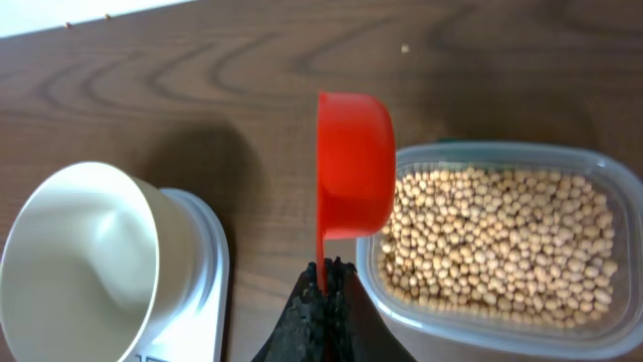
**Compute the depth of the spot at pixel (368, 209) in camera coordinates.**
9.9 cm.

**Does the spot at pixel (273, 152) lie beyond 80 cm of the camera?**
No.

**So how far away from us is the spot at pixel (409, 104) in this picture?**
29.6 cm.

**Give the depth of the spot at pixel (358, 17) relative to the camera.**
32.7 cm.

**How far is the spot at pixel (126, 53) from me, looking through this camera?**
42.1 cm.

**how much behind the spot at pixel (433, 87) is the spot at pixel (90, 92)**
13.7 cm.

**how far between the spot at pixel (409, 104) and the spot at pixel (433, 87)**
2.5 cm.

